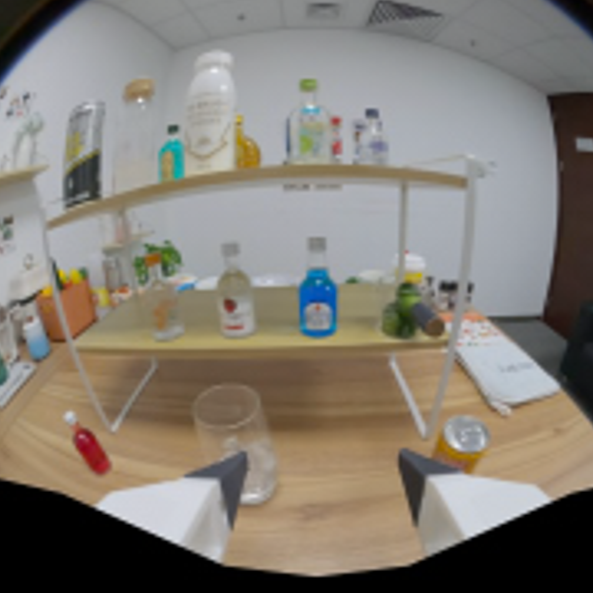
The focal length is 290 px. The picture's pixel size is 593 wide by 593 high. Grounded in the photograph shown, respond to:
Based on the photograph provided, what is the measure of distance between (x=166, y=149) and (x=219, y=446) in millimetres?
368

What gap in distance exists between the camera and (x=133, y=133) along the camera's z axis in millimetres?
228

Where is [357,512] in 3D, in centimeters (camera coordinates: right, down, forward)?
(6.2, 23.0, 23.9)

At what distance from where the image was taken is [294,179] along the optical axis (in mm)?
246

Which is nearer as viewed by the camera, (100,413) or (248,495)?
(248,495)

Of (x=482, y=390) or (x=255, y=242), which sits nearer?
(x=482, y=390)

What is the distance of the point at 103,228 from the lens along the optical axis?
1.256 m

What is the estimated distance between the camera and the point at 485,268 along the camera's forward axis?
6.779 ft

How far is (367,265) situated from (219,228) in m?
1.130

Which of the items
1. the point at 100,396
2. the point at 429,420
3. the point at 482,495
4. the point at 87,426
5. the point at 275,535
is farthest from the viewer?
the point at 100,396

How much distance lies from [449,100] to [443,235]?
1168 millimetres

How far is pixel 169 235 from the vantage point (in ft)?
6.732

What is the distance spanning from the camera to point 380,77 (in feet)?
5.258

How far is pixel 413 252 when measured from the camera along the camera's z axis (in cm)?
205.5

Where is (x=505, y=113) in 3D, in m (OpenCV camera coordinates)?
(1.764, -1.678, 1.572)

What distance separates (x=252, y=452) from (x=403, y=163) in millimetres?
2120

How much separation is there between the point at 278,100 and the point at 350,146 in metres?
0.634

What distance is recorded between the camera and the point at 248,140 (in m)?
0.335

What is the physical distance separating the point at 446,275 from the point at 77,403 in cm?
238.6

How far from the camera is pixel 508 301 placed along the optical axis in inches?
84.73

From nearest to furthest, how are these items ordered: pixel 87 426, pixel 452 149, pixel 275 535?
pixel 275 535
pixel 87 426
pixel 452 149

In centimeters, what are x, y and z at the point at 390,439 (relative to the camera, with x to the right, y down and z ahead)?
(12.4, 19.1, 33.7)

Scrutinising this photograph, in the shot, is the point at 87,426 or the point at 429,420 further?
the point at 87,426
